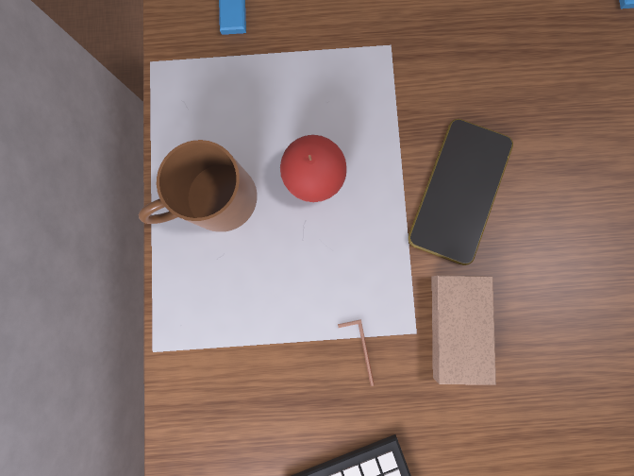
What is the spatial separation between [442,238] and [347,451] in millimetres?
253

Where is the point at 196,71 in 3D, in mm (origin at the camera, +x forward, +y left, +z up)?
(508, 143, 201)

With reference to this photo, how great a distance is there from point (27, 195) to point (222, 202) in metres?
0.500

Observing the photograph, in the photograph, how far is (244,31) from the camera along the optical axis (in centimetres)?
50.5

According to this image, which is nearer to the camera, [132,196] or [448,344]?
[448,344]

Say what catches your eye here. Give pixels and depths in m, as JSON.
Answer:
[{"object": "hex key", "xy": [363, 346], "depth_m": 0.446}, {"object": "box", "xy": [463, 330], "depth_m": 0.411}, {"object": "mug", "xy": [202, 188], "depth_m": 0.484}, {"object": "phone", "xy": [460, 192], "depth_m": 0.453}]

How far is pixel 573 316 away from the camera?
17.10 inches

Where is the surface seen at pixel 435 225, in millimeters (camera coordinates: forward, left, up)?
(451, -134, 14)

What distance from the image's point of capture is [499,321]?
1.446 ft

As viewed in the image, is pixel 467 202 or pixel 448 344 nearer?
pixel 448 344

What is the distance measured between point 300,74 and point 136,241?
2.659 ft

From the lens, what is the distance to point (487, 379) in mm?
403

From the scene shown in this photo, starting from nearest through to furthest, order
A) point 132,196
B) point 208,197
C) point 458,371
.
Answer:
1. point 458,371
2. point 208,197
3. point 132,196

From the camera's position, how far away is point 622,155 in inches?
17.77

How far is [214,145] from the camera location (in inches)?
16.30

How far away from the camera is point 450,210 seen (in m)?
0.452

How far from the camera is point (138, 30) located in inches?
52.58

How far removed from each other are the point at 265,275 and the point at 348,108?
0.219 m
